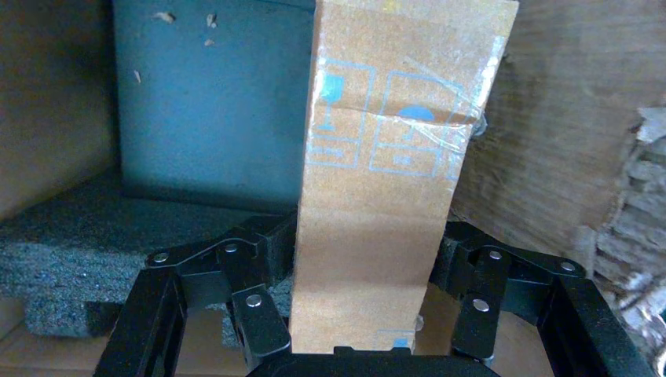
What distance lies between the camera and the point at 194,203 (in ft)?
1.033

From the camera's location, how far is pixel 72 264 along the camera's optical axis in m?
0.220

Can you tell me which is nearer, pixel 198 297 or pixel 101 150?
pixel 198 297

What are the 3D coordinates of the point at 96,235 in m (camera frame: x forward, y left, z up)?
(0.235, 0.165, -0.030)

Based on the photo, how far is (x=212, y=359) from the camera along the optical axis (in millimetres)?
261

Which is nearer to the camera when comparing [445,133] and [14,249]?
[445,133]

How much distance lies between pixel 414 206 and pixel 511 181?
0.069 metres

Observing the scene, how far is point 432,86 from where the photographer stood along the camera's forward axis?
0.340 ft

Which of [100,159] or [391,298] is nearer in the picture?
[391,298]

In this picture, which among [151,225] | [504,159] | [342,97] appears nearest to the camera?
[342,97]

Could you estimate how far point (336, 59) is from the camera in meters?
0.100

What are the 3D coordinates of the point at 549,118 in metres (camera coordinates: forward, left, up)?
(0.138, -0.087, 0.030)

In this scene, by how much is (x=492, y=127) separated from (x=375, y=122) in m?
0.091

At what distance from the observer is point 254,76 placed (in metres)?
0.286

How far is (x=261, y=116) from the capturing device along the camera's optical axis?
29.7 cm

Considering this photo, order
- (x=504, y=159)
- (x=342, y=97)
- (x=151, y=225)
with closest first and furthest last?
(x=342, y=97) → (x=504, y=159) → (x=151, y=225)

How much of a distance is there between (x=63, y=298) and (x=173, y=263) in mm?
192

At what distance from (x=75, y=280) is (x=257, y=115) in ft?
0.582

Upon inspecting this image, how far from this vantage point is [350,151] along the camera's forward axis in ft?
0.362

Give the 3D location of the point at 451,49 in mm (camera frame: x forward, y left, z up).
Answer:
(100, -34, 42)

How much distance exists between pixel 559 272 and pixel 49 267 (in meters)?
0.280

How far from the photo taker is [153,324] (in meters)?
0.079

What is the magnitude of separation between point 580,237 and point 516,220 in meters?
0.032
